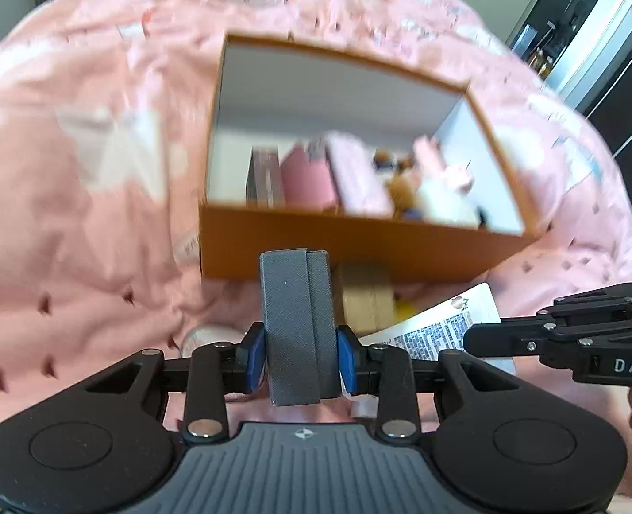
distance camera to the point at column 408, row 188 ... 298 mm.
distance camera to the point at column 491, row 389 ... 78 mm.
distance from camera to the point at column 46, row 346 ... 145 mm.
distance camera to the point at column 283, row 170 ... 290 mm.
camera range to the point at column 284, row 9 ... 533 mm.
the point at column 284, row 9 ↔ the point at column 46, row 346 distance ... 687 mm.
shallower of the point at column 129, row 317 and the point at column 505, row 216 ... The point at column 129, row 317.
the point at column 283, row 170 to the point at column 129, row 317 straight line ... 181 mm.
